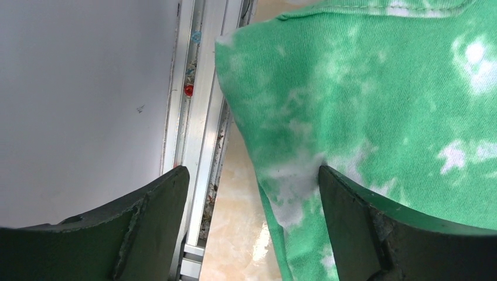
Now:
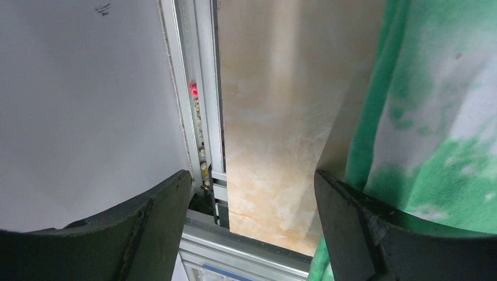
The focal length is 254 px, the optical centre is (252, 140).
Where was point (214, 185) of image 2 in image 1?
[183, 260]
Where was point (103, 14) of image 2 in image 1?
[140, 112]
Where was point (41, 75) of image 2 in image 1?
[98, 152]
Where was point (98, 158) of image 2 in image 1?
hidden
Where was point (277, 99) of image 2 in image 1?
hidden
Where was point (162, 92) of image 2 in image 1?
[153, 170]
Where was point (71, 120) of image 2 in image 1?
[100, 188]
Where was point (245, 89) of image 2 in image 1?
[239, 175]
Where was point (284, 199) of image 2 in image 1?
[253, 269]
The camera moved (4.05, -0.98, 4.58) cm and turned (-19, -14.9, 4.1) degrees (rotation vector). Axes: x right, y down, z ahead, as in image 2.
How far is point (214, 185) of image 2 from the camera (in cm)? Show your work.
In image 1: (183, 260)
Lens distortion: small
Corrected for the turn = (183, 260) rotated by (19, 14.9, -4.1) degrees = (259, 167)
Disparity in x = 259 - 214 = 45 px
Pixels from centre = 259 - 252 = 7 px
Depth = (focal length × move right - pixels from centre × move ahead) / disparity = (254 × 4.05 - 7 × 4.58) / 45 = (1028.7 - 32.06) / 45 = 996.64 / 45 = 22.1 cm
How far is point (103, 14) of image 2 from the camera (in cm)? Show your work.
In image 1: (140, 112)
Lens distortion: small
Corrected for the turn = (140, 112) rotated by (19, 14.9, -4.1) degrees = (202, 32)
Disparity in x = 202 - 103 = 99 px
Pixels from centre = 202 - 252 = -50 px
Depth = (focal length × move right - pixels from centre × move ahead) / disparity = (254 × 4.05 - (-50) × 4.58) / 99 = (1028.7 - (-229)) / 99 = 1257.7 / 99 = 12.7 cm
